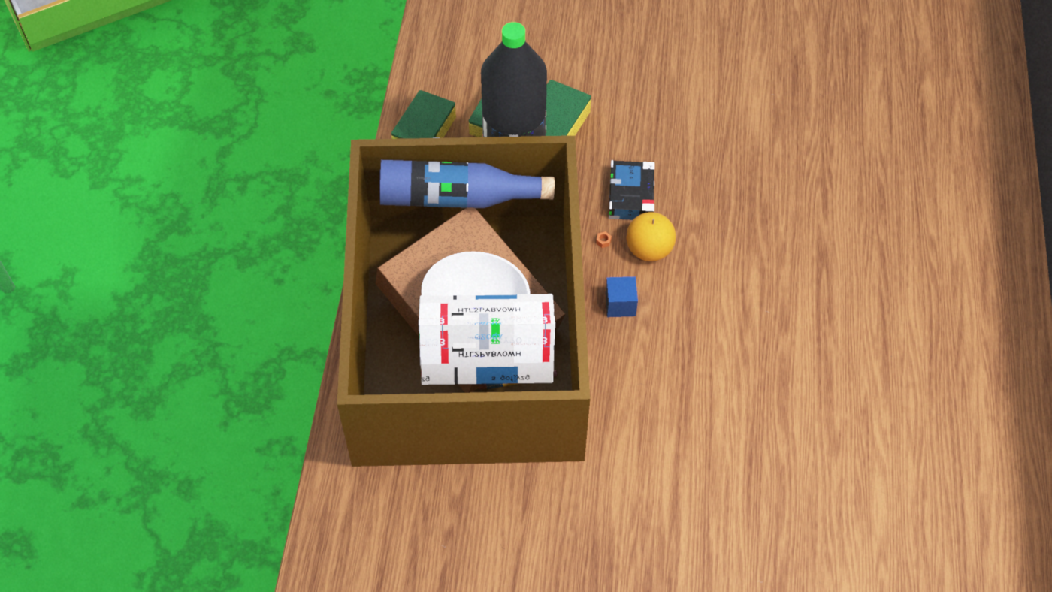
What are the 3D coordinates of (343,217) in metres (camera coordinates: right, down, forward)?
(-0.403, -0.174, 3.066)

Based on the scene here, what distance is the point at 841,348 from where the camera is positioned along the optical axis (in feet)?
6.169

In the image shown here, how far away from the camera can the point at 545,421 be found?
1.690 metres

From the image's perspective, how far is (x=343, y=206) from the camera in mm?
3083

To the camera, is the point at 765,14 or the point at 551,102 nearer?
the point at 551,102

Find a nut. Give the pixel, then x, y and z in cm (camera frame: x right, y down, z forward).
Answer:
[603, 236], at (11.1, -8.5, 197.2)

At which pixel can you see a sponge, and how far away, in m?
(425, 117), 2.049 m

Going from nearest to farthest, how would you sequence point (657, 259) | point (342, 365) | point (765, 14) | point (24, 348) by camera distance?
point (342, 365)
point (657, 259)
point (765, 14)
point (24, 348)

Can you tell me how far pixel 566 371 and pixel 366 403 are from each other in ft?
1.071

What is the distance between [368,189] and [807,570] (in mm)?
778

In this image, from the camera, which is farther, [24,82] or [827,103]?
[24,82]

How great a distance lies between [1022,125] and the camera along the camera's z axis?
6.854 ft

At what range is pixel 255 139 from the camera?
3184 millimetres

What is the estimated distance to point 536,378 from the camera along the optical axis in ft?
5.562

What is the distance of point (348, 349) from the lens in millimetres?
1681

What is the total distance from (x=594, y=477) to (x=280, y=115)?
171.7 cm

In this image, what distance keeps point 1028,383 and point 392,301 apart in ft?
2.810

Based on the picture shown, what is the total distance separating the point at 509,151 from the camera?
1.865m

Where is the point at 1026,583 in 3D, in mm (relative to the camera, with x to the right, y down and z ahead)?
(614, 353, 1702)
